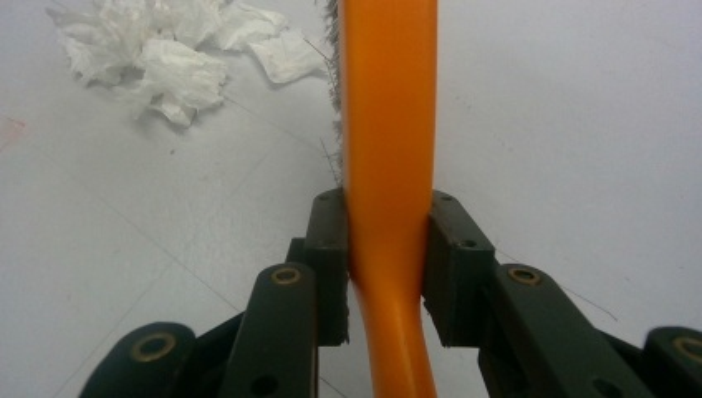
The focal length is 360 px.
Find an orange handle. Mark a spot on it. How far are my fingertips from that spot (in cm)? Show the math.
Where the fingertips would meet: at (378, 226), depth ≈ 11.2 cm
Orange handle: at (388, 29), depth ≈ 8.3 cm
Forward = object depth - fingertip depth = 8.3 - 11.2 = -2.9 cm
Right of the fingertips ≈ 0.0 cm
Down from the fingertips ≈ -4.8 cm
Total distance = √(forward² + right² + down²) = √((-2.9)² + 0.0² + (-4.8)²) = 5.6 cm
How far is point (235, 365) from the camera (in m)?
0.050
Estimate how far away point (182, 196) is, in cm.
19.7
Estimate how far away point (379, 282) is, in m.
0.095
